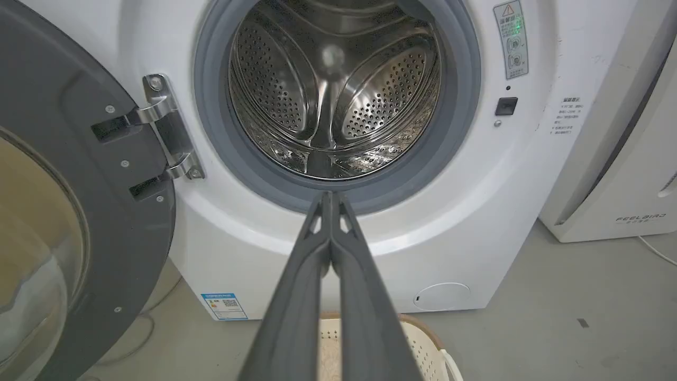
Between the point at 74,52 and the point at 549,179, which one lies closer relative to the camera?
the point at 74,52

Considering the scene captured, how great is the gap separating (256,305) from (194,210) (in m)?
0.27

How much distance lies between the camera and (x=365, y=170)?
0.49 metres

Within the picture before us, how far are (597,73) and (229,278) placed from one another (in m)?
0.61

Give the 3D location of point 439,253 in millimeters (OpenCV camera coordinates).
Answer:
(178, 117, 438)

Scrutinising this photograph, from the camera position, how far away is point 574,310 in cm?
56.1

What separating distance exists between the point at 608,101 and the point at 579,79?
409 mm

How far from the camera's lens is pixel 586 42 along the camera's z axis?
25.0 centimetres

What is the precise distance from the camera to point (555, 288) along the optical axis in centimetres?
60.8

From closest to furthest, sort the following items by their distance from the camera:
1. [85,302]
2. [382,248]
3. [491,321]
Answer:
[85,302]
[382,248]
[491,321]

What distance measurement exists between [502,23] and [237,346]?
0.72 meters

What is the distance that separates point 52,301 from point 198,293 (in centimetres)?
33.8

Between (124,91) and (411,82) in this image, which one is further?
(411,82)

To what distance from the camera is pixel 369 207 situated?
1.317 ft

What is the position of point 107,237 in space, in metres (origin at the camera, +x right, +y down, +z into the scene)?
(-0.259, 0.059, 0.283)

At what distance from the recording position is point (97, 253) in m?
0.28

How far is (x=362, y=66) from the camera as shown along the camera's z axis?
64.8 cm

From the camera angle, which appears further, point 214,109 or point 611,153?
point 611,153

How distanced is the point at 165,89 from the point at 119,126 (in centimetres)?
6.4

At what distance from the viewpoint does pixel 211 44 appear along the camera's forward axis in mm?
268

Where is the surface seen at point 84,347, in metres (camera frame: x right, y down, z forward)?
(-0.318, 0.206, 0.306)

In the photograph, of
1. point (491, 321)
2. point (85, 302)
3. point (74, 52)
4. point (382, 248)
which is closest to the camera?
point (74, 52)

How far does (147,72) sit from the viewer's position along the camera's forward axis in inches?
11.15
